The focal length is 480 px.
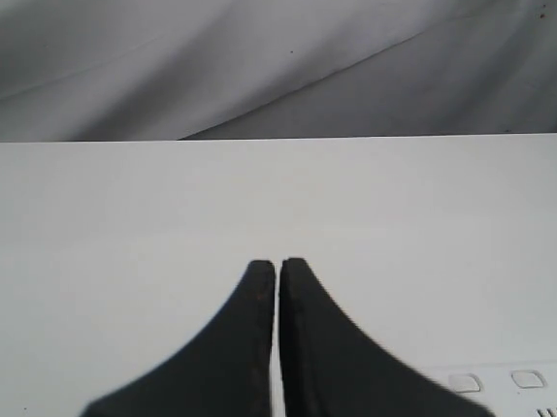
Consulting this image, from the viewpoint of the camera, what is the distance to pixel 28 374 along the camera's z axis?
0.332 metres

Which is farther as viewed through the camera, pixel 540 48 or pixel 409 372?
pixel 540 48

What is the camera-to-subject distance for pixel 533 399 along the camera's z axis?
0.284m

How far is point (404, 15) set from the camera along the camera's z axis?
2.833ft

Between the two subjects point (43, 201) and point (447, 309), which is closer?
point (447, 309)

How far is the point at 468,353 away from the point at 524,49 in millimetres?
806

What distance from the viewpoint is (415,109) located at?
0.971 metres

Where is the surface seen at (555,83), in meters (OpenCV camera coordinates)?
(0.576, -0.260, 0.996)

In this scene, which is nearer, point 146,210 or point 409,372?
point 409,372

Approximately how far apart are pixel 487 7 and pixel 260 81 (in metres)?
0.447

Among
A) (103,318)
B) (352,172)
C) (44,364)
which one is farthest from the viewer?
(352,172)

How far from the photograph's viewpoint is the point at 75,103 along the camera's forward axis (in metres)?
0.841

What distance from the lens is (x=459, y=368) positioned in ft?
1.090

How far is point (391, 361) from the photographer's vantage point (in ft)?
0.243

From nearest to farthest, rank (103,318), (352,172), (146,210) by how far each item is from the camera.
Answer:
1. (103,318)
2. (146,210)
3. (352,172)

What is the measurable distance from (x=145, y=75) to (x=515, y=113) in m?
0.761

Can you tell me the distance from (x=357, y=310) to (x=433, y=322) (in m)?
0.058

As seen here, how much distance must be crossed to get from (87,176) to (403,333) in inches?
16.00

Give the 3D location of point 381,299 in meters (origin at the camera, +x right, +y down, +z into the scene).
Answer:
(0.085, 0.074, 0.397)

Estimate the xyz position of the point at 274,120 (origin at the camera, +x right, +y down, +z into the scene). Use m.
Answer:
(-0.009, -0.173, 0.931)

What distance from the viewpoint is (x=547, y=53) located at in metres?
0.958

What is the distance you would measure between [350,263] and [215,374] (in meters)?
0.378

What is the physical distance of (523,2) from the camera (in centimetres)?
89.3
